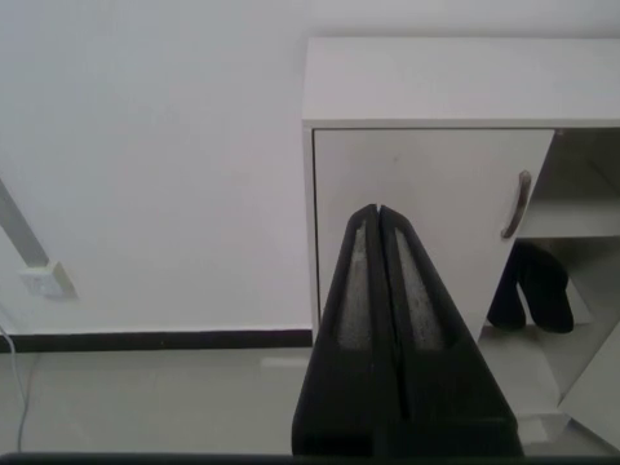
The surface at (x=255, y=275) vs the surface at (x=262, y=196): is the first one farther from the camera? Write 1 for yes and 0 for no. 1
Is the surface at (x=246, y=237) set back farther from the camera than the surface at (x=328, y=145)? Write 1 for yes and 0 for no. 1
How far is the surface at (x=159, y=299) from where the picture was taken (cm)? No need to be exact. about 95 cm
Guess how far the surface at (x=8, y=270) is from the lens. (in cm) No need to be exact. about 90 cm
From this vantage point, how far off is the surface at (x=93, y=408) (cm)? No need to be exact. about 97 cm
Estimate the real-world distance between the surface at (x=93, y=408) and the surface at (x=246, y=237). (in cm) No need to be exact. about 54 cm
